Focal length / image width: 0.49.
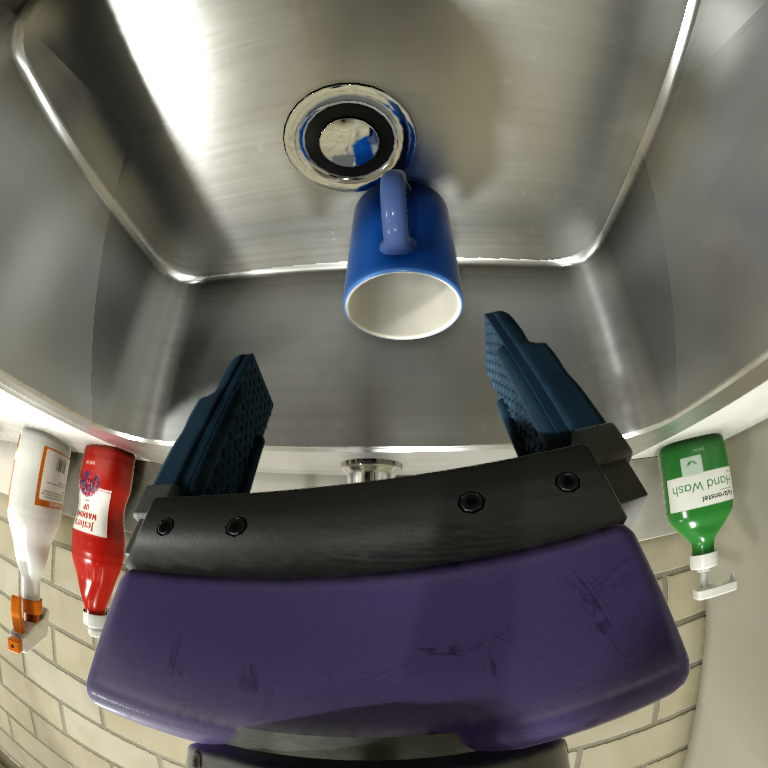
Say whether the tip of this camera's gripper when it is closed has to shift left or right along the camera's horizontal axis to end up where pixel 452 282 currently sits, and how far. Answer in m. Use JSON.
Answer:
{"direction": "right", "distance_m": 0.046}

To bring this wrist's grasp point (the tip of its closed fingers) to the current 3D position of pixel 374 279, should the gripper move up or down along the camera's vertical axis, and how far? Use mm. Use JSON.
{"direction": "up", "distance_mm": 73}

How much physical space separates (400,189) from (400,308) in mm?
110

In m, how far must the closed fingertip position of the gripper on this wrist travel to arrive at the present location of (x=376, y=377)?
0.144

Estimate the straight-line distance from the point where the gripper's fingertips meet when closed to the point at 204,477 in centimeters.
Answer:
8.3

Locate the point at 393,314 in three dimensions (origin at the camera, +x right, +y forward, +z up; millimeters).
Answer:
(7, 281, 53)

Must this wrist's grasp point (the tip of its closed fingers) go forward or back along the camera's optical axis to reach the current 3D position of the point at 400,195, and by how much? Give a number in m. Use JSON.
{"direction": "forward", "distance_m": 0.031}

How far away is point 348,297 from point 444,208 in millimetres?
103

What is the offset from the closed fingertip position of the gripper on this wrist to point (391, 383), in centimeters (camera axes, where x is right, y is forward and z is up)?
(1.1, 14.2, -0.9)

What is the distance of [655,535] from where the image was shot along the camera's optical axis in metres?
0.314

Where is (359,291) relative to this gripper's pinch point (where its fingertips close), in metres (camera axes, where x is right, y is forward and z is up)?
(-0.013, 0.114, 0.058)

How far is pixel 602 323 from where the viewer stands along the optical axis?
0.938ft

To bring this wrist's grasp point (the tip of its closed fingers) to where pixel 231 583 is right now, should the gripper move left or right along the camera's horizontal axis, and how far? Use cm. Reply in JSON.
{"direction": "left", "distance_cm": 2.0}

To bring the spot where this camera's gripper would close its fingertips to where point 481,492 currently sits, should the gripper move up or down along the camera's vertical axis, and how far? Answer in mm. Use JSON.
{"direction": "down", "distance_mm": 28}

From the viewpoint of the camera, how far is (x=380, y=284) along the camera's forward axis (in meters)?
0.287

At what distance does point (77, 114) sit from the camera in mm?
152

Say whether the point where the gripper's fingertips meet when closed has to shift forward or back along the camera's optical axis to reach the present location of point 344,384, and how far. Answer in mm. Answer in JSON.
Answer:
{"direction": "forward", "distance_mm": 144}

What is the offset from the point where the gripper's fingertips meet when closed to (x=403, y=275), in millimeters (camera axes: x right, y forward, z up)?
(21, 143, 79)

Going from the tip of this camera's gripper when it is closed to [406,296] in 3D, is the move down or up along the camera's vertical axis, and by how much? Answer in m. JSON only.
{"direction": "up", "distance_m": 0.059}
